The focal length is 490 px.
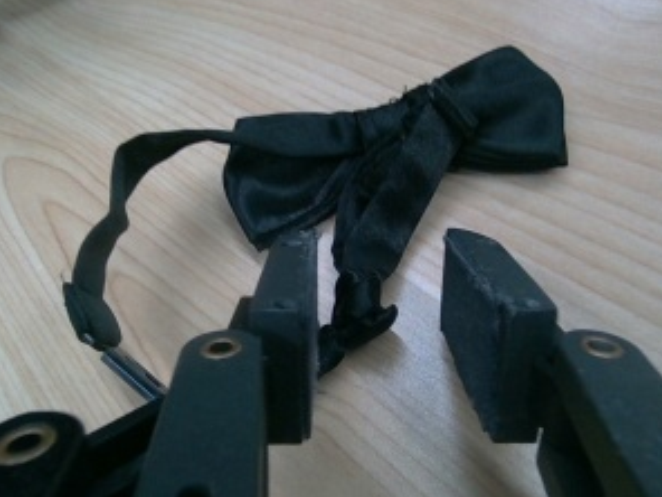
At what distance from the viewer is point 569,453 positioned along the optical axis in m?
0.065

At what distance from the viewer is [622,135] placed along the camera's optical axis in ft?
0.441

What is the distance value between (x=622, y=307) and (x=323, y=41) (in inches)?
5.71

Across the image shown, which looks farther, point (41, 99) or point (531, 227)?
point (41, 99)

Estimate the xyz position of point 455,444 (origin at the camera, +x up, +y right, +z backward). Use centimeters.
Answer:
(-4.0, 2.6, -9.9)

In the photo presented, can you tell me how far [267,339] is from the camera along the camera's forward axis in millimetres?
71

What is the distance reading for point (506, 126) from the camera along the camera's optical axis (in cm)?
13.2

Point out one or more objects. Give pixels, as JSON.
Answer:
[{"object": "bow tie", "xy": [396, 146]}]

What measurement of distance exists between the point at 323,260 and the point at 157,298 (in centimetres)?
4.8

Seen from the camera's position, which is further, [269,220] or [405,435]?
[269,220]

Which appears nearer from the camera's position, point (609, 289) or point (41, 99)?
point (609, 289)

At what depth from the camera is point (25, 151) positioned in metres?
0.193

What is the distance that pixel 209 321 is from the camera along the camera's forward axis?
0.129 meters

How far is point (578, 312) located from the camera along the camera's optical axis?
4.29 inches

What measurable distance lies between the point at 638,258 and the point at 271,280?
8.9 cm

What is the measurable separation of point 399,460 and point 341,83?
0.127 m

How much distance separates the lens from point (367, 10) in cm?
19.8

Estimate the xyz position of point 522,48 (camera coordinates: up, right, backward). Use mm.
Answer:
(69, 66, -165)
